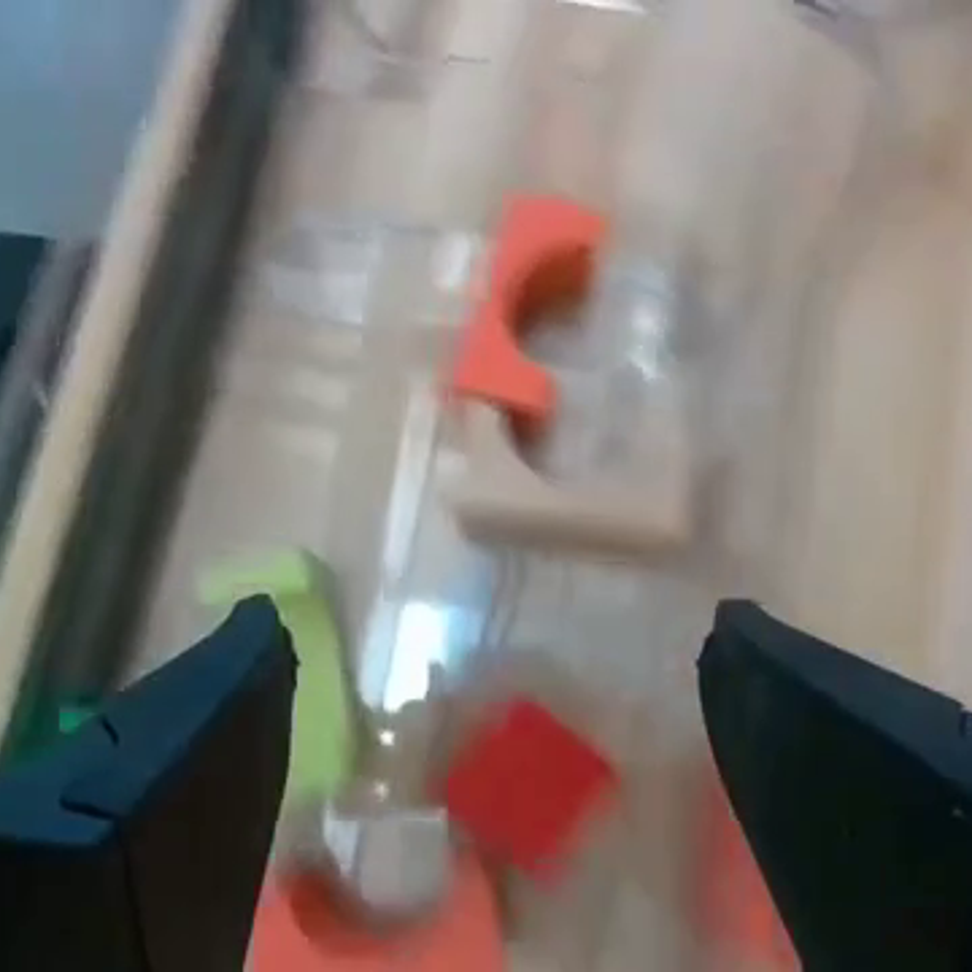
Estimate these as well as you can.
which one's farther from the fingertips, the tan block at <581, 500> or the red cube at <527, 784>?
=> tan block
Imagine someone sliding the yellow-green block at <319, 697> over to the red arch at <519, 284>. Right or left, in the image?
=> right
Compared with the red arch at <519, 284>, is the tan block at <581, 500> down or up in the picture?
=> down
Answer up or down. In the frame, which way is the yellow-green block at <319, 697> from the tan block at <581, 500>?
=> down
